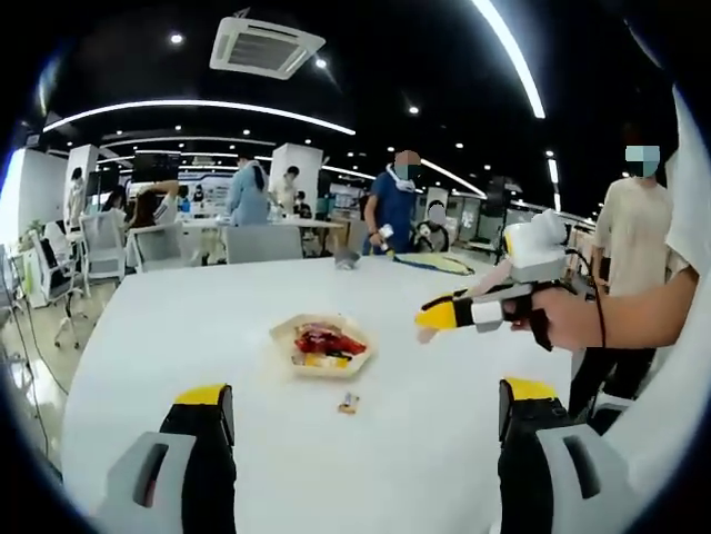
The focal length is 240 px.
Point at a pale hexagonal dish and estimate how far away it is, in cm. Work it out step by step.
Pixel: (284, 334)
Edges: (276, 343), (375, 349)
Apparent size = √((375 - 276)² + (349 - 343)²) = 99 px
Real size ≈ 19.7 cm
Depth = focal length × real size / apparent size = 240 × 19.7 / 99 = 47.8 cm
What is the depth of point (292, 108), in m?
3.368
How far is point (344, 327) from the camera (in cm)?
53.4
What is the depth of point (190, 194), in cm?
494.2
